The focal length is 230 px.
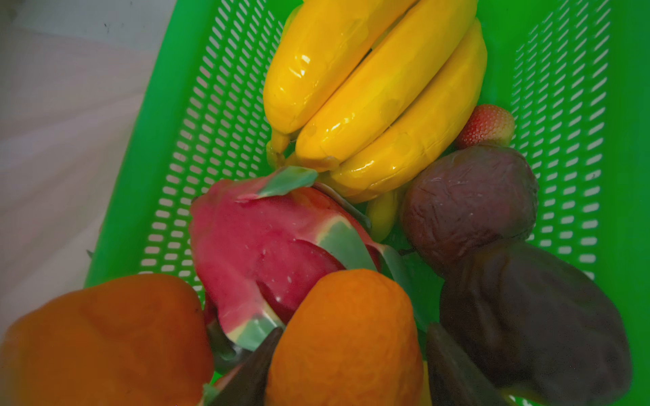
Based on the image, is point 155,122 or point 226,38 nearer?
point 155,122

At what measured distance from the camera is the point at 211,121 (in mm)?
167

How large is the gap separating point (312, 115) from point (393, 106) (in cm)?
4.4

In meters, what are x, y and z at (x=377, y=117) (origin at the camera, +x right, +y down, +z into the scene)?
(0.017, -0.046, 0.120)

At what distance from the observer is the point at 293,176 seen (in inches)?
4.59

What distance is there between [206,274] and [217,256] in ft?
0.035

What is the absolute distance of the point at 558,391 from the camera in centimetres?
6.7

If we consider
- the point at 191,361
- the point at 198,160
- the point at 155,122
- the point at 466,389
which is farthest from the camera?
the point at 198,160

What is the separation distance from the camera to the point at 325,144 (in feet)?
0.408

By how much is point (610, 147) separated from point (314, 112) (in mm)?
135

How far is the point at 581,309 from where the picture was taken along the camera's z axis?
0.248ft

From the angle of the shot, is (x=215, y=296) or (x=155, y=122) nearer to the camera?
(x=215, y=296)

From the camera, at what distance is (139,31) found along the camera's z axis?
310mm

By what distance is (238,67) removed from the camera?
180mm

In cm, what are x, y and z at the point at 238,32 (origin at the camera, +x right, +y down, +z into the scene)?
(-8.3, -13.1, 17.7)

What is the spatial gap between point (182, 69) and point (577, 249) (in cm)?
24.0

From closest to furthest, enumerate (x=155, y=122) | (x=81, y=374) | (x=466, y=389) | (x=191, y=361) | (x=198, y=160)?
(x=466, y=389) → (x=81, y=374) → (x=191, y=361) → (x=155, y=122) → (x=198, y=160)

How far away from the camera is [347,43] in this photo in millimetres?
110

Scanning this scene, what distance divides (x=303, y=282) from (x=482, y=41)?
0.181 metres

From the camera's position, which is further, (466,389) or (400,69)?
(400,69)

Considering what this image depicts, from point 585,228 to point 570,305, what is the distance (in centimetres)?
4.8

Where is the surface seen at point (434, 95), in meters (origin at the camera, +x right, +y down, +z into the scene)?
(0.053, -0.065, 0.134)

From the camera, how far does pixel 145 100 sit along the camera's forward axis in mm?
135
